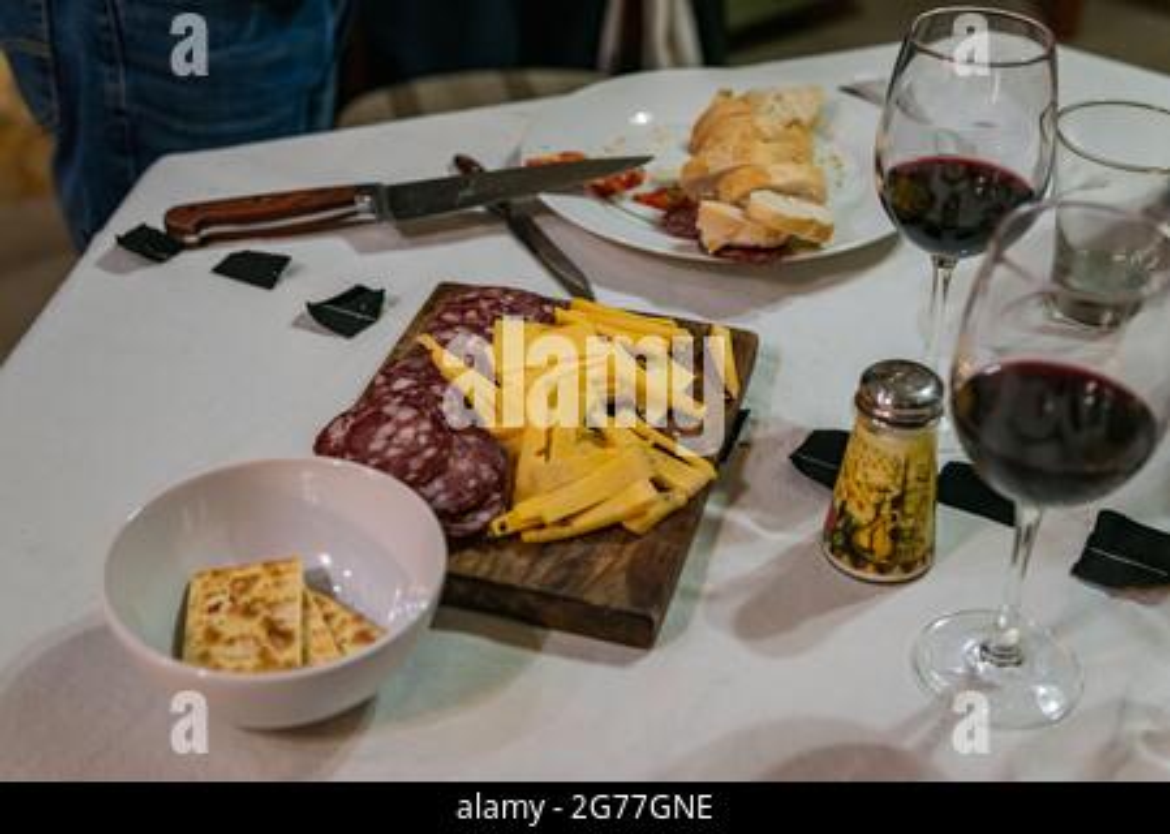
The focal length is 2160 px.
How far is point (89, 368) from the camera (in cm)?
116.5
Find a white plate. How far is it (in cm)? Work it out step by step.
Pixel: (665, 142)
Opposite edges: (525, 136), (871, 168)
Span in the image = sqrt((871 - 525)**2 + (168 - 136)**2) = 347 px
Physical span ~ 22.6 cm
Depth = focal length * physical span / span in the image = 2160 * 22.6 / 347 = 140.7 cm
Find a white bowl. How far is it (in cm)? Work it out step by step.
Pixel: (280, 525)
Opposite edges: (105, 595), (444, 556)
Span in the image = sqrt((444 - 105)**2 + (595 - 556)**2) = 341 px
Physical span ~ 15.7 cm
Depth = focal length * physical span / span in the image = 2160 * 15.7 / 341 = 99.4 cm
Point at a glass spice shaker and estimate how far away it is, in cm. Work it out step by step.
Pixel: (889, 478)
Opposite edges: (874, 579), (905, 360)
Span in the image = sqrt((905 - 874)**2 + (579 - 360)**2) = 221 px
Physical span ~ 10.3 cm
Depth = focal length * physical span / span in the image = 2160 * 10.3 / 221 = 100.7 cm
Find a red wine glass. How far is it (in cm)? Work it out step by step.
Pixel: (965, 136)
Opposite edges: (926, 360), (991, 9)
Span in the image = sqrt((991 - 926)**2 + (360 - 9)**2) = 357 px
Physical span ~ 17.9 cm
Depth = focal length * physical span / span in the image = 2160 * 17.9 / 357 = 108.3 cm
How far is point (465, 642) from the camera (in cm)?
99.4
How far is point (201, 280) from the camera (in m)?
1.251
